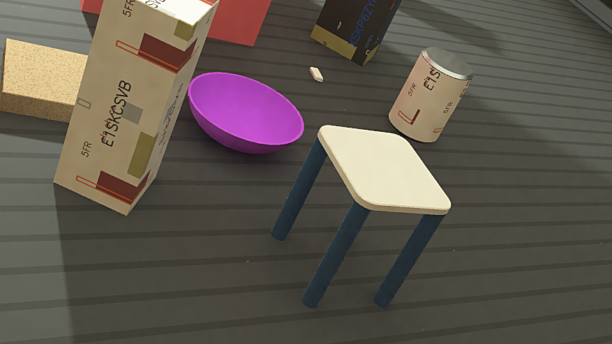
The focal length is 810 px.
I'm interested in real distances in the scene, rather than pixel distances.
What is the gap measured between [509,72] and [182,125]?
753 mm

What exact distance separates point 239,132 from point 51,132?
215 mm

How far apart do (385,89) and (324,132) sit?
465mm

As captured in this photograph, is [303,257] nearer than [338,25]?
Yes

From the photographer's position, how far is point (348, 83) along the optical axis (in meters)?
1.139

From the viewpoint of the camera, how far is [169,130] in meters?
0.745

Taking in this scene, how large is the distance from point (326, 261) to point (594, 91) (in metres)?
1.011

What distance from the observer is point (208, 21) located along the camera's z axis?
0.683 m

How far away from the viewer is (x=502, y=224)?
988 millimetres

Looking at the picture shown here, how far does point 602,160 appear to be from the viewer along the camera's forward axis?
127.5cm

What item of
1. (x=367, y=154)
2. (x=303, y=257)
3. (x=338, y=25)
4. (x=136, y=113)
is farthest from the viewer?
(x=338, y=25)

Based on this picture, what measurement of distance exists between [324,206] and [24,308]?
1.172ft

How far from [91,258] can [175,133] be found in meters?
0.230

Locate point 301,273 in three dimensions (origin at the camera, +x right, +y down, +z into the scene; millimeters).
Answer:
(-4, 96, 763)

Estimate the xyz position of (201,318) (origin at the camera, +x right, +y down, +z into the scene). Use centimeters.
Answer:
(-8.7, 12.1, 66.7)

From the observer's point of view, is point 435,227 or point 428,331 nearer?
point 435,227

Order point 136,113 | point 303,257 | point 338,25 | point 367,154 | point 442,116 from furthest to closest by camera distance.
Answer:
point 338,25, point 442,116, point 303,257, point 367,154, point 136,113

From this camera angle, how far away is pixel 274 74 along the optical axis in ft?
3.517

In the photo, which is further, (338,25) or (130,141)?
(338,25)

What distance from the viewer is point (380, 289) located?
0.765 meters

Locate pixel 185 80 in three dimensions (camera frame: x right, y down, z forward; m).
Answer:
(-0.106, -0.080, 0.709)

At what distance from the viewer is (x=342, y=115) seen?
1.053 metres

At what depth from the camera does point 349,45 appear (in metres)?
1.196
